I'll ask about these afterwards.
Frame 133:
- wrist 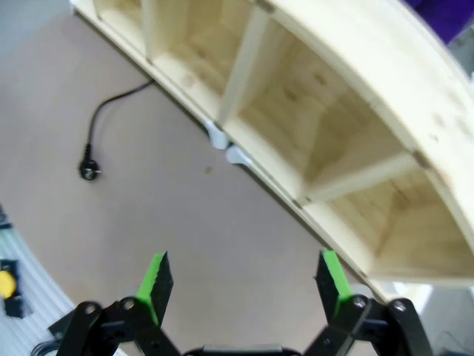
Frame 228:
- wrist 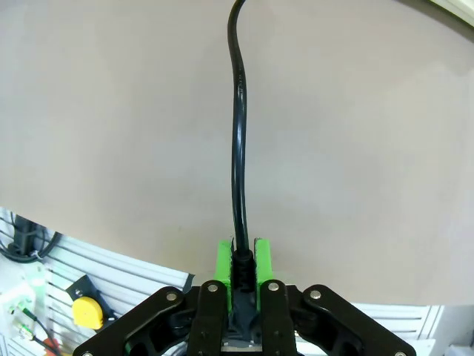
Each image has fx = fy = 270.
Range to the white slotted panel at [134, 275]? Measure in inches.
about 16.1 in

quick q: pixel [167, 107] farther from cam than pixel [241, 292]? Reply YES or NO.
YES

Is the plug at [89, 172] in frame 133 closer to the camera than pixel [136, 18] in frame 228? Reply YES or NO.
NO

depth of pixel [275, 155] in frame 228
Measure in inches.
about 10.8 in

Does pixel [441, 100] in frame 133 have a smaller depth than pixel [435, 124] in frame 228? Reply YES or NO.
YES

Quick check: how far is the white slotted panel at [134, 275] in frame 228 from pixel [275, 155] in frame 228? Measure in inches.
about 12.2 in

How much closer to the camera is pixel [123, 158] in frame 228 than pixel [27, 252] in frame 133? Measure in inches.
8.3 in

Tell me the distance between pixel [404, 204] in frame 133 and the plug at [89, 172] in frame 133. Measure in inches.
about 24.2 in

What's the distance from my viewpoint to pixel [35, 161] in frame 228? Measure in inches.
about 11.0 in

